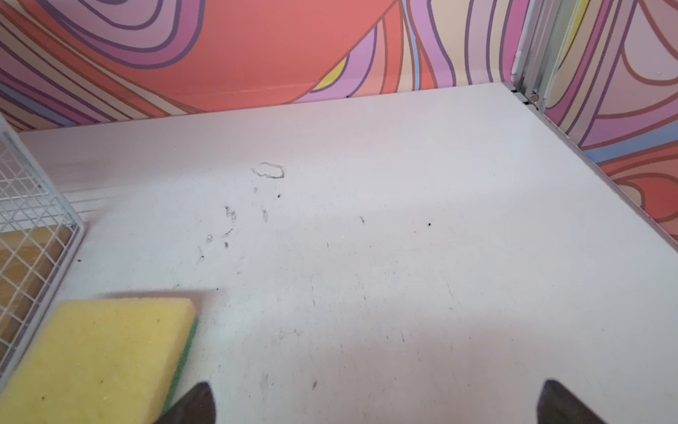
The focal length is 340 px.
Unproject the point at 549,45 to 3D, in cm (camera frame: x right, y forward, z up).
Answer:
(24.5, 37.2, 18.2)

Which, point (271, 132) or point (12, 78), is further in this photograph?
point (12, 78)

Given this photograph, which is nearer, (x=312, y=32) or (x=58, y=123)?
(x=312, y=32)

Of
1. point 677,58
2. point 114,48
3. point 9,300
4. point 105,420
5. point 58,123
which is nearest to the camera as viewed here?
point 105,420

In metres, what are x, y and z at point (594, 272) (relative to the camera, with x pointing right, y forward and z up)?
(0.164, 0.205, -0.036)

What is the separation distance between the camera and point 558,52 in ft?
1.22

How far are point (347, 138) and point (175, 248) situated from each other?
17.0 cm

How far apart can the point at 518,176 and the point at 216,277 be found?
0.24m

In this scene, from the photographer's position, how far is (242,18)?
0.36m

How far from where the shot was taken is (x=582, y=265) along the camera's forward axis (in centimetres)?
21.0

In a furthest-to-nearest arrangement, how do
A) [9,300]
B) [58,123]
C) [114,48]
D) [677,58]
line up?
1. [58,123]
2. [114,48]
3. [677,58]
4. [9,300]

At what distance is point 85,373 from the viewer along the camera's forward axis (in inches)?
6.70

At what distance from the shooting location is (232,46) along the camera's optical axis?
1.232 ft

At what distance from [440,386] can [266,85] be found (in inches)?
13.66

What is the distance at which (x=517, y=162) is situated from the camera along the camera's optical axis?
285 mm

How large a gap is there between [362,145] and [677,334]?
0.824ft

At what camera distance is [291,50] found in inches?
15.06

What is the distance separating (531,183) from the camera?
0.872 ft

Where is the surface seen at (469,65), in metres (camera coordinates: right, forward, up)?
(0.162, 0.405, 0.169)

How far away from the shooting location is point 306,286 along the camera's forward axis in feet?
0.71

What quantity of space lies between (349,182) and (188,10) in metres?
0.24

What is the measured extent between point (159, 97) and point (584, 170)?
1.431ft

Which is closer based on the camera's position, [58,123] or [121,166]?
[121,166]
